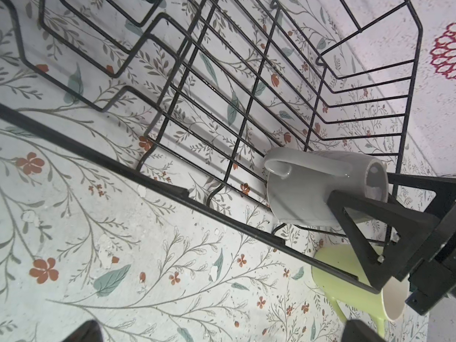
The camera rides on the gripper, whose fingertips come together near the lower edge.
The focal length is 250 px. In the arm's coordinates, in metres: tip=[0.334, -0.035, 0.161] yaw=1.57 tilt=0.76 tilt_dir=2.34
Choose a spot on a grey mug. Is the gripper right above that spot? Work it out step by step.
Grey mug: at (308, 193)
Spot straight below the gripper: (121, 258)
Offset right in the image ≈ 0.161 m
Offset up in the image ≈ 0.053 m
Image right, in the arm's axes = (cos(yaw), sin(yaw)) = (cos(1.57), sin(1.57)) = (0.001, 1.000)
Image up, in the arm's axes = (-sin(yaw), cos(yaw)) = (-1.000, 0.001)
Move = offset right × image right + offset up × image up = 0.161 × (0.001, 1.000) + 0.053 × (-1.000, 0.001) = (-0.053, 0.161) m
New position = tip + move = (0.334, -0.035) + (-0.053, 0.161) = (0.281, 0.126) m
Length of the move = √((-0.053)² + 0.161²) = 0.169 m
Lined up (within 0.02 m)? 0.169 ≥ 0.02, so no
